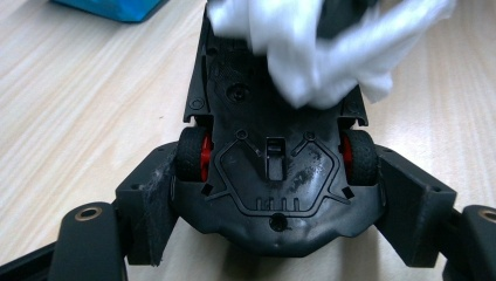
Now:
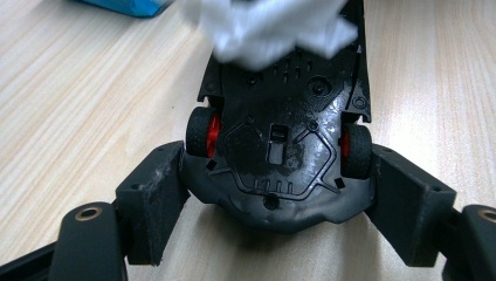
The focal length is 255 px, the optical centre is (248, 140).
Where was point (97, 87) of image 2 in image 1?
[82, 95]
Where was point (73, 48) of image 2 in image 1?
[56, 54]
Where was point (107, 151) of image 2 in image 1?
[91, 164]
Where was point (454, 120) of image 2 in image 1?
[447, 131]
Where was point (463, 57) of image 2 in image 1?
[455, 67]
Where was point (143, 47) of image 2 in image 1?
[130, 54]
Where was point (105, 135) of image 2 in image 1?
[90, 147]
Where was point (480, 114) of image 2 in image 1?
[472, 125]
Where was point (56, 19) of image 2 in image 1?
[39, 23]
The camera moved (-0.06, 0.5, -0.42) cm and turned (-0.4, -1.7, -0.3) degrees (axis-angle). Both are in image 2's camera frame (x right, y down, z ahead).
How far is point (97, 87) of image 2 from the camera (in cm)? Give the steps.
Match in image 1: (82, 95)
Lens distortion: small
Corrected for the turn = (82, 95) rotated by (0.4, 1.7, 0.3) degrees = (93, 93)
Disparity in y = 93 - 87 = 6 px, too small to triangulate
Estimated depth ≈ 16.3 cm
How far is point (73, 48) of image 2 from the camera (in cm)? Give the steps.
Match in image 1: (56, 54)
Lens distortion: small
Corrected for the turn = (56, 54) rotated by (0.4, 1.7, 0.3) degrees = (68, 53)
Disparity in x = 68 - 73 = -5 px, too small to triangulate
Estimated depth ≈ 18.8 cm
